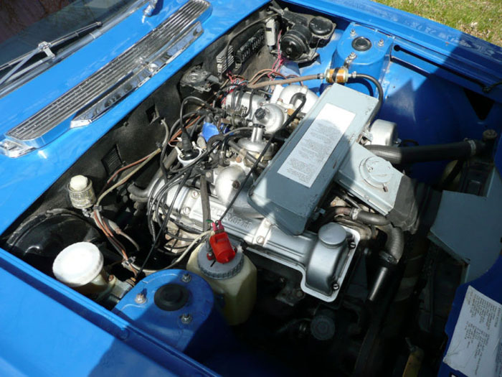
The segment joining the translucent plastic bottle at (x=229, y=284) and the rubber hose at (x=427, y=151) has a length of 51.3 cm.
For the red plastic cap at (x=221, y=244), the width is 3.7 cm.
